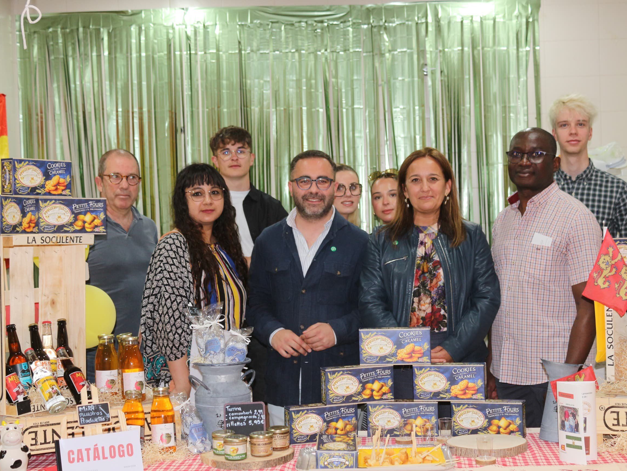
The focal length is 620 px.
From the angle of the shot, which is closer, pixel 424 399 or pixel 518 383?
pixel 424 399

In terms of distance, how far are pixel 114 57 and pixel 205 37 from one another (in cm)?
77

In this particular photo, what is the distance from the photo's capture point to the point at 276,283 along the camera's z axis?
2.85 m

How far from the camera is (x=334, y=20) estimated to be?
5.05 m

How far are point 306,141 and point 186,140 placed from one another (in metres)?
1.00

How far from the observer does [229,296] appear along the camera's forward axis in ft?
9.07

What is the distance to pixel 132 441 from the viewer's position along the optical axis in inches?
73.6

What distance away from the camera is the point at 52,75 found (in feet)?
17.2

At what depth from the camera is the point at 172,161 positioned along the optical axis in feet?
16.9

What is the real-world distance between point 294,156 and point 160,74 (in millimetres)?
1288

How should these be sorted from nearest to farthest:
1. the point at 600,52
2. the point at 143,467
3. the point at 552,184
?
the point at 143,467
the point at 552,184
the point at 600,52

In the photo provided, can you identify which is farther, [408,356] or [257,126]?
[257,126]

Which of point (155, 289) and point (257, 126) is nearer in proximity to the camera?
point (155, 289)

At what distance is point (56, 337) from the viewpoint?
8.04 feet

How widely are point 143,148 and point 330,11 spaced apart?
6.23 ft

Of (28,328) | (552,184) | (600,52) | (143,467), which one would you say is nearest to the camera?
(143,467)

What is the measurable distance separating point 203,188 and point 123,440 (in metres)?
1.24

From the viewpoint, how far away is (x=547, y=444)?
2061 millimetres

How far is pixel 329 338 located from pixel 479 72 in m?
3.19

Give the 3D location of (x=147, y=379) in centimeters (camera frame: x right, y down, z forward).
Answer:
(-73, 63, 275)

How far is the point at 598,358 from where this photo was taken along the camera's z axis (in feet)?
6.97

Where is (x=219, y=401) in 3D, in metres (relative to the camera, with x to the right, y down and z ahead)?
(-0.31, 0.55, 2.08)

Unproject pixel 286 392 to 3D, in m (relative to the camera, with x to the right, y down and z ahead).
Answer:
(-0.12, 0.70, 2.78)
